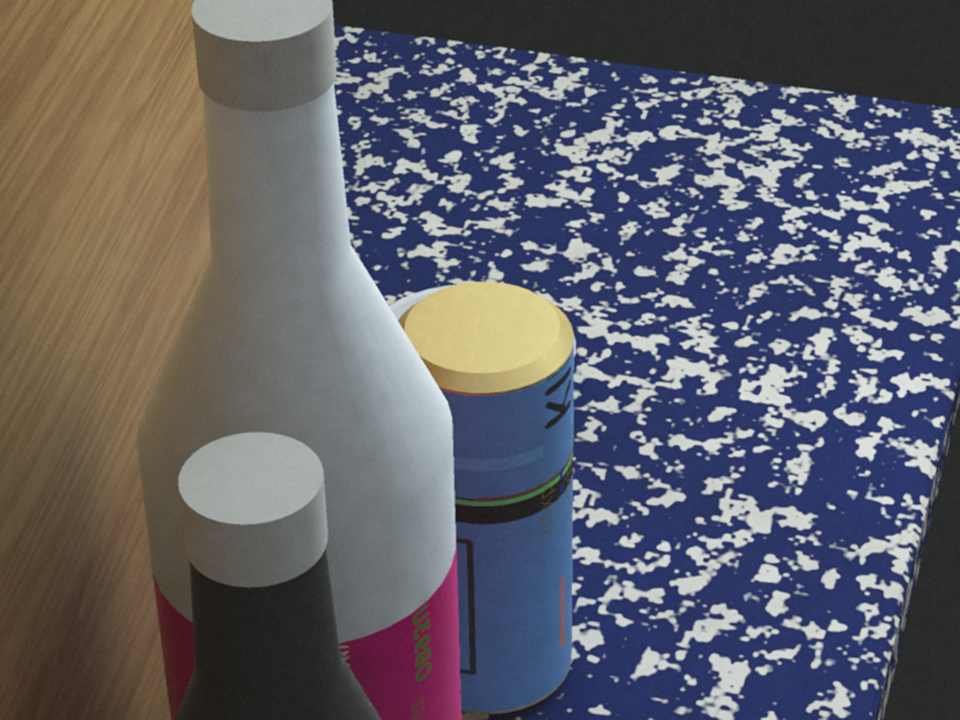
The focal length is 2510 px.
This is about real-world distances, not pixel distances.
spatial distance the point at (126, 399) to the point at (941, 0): 1857 mm
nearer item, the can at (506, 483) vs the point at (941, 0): the can at (506, 483)
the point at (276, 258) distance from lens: 555 mm
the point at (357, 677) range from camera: 604 mm
